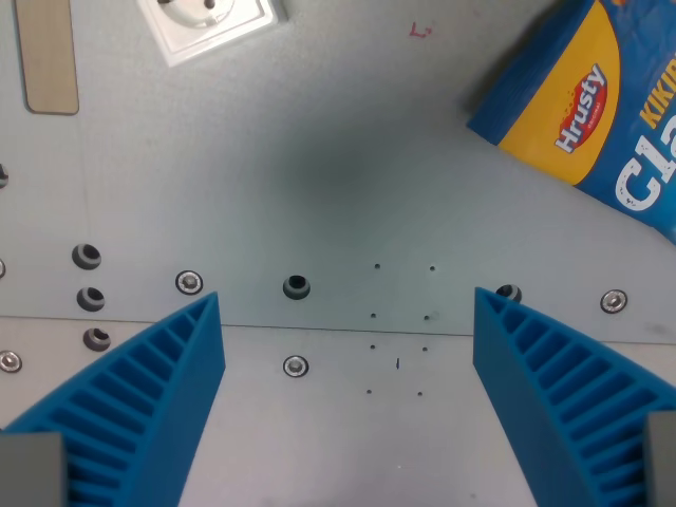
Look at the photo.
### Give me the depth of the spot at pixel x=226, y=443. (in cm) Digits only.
51.3

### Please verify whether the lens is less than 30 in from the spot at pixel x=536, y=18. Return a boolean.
True

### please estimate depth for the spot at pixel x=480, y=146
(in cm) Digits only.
41.4

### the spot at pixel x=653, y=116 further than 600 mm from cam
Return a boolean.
False

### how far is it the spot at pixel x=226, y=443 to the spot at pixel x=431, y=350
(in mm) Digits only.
180

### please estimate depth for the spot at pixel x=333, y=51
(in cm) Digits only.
38.9

